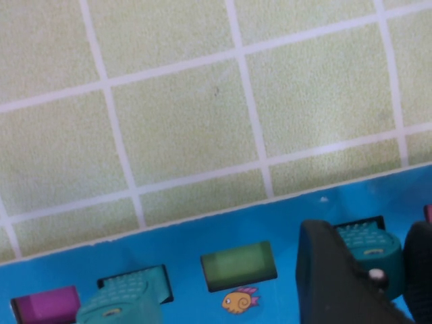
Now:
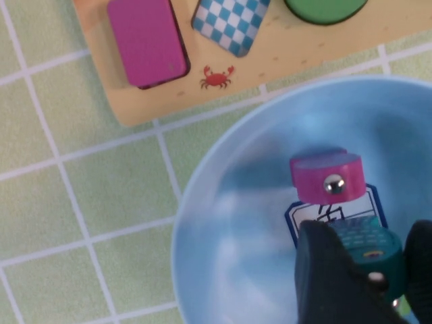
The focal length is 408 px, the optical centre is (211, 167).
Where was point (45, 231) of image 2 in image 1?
out of view
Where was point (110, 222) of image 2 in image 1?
out of view
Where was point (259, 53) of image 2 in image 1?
out of view
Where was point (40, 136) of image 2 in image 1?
out of view
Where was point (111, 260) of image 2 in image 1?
out of view
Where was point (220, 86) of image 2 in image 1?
out of view
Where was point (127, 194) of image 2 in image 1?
out of view
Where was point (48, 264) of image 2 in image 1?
out of view
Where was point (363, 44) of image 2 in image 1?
out of view
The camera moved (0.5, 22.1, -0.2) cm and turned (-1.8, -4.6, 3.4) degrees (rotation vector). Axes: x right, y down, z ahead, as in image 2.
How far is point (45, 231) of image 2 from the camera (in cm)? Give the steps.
In image 1: out of view, so can't triangulate
Depth by eye ≈ 17.8 cm
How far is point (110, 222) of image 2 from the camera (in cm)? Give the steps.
In image 1: out of view, so can't triangulate
Depth by eye ≈ 17.4 cm
